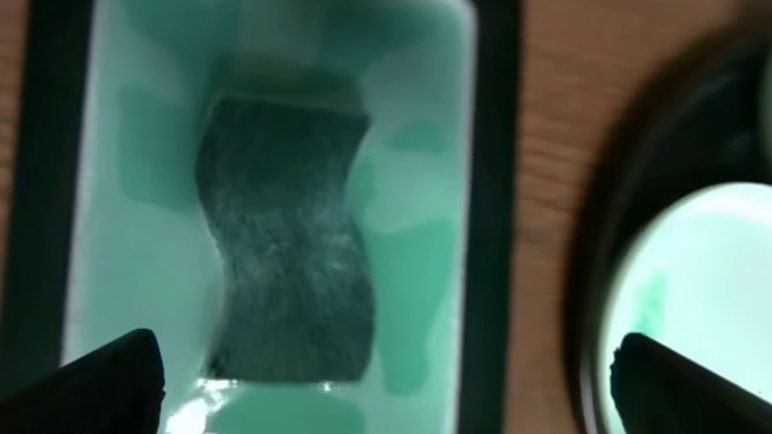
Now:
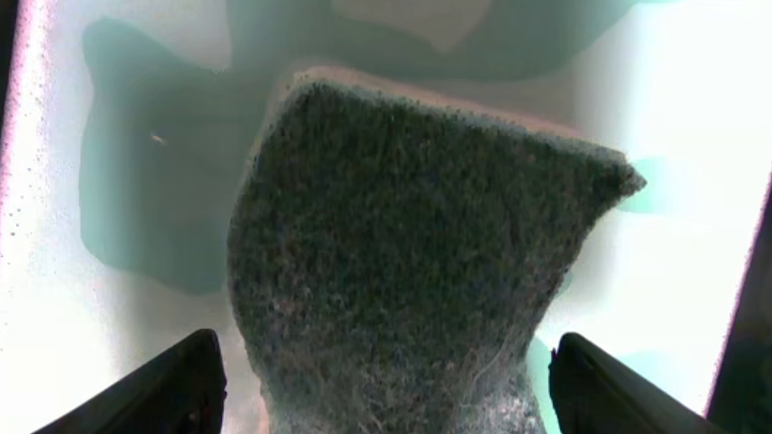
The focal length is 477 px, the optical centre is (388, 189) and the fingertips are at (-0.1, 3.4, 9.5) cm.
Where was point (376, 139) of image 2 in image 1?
[248, 118]
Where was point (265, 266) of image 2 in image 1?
[208, 182]
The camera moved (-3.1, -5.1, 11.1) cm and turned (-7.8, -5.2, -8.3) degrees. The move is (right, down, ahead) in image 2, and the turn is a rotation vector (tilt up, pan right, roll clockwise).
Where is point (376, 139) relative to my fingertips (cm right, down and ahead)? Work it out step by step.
Same point in image 1: (248, 118)
Lens distortion: small
Without the rotation = (248, 118) rotated by (7.8, 5.2, 8.3) degrees = (307, 35)
Disparity in y = 35 − 139 = -104 px
Pixels from centre = 35 − 189 = -154 px
Depth = (focal length × move down − pixels from centre × move ahead) ÷ disparity = (477 × (-5.1) − (-154) × 11.1) ÷ (-104) = (-2432.7 − (-1709.4)) ÷ (-104) = -723.3 ÷ (-104) = 7.0 cm
Right of the camera = (x − centre x) × depth ÷ focal length = (376 − 388) × 7.0 ÷ 477 = -0.2 cm
Down from the camera = (y − centre y) × depth ÷ focal length = (139 − 189) × 7.0 ÷ 477 = -0.7 cm
From the fingertips = (right, down, depth) − fingertips = (-0.2, -0.7, 7.0) − (-0.1, 3.4, 9.5) = (-0.1, -4.1, -2.5) cm
Between the fingers? no
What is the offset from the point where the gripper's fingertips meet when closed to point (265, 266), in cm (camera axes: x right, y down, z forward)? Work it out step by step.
Same point in image 1: (208, 182)
Lens distortion: small
Without the rotation = (208, 182) rotated by (7.8, 5.2, 8.3) degrees = (261, 95)
Disparity in y = 95 − 266 = -171 px
Pixels from centre = 95 − 189 = -94 px
Depth = (focal length × move down − pixels from centre × move ahead) ÷ disparity = (477 × (-5.1) − (-94) × 11.1) ÷ (-171) = (-2432.7 − (-1043.4)) ÷ (-171) = -1389.3 ÷ (-171) = 8.1 cm
Right of the camera = (x − centre x) × depth ÷ focal length = (265 − 388) × 8.1 ÷ 477 = -2.1 cm
Down from the camera = (y − centre y) × depth ÷ focal length = (266 − 189) × 8.1 ÷ 477 = 1.3 cm
From the fingertips = (right, down, depth) − fingertips = (-2.1, 1.3, 8.1) − (-0.1, 3.4, 9.5) = (-2.0, -2.1, -1.4) cm
Between the fingers? no
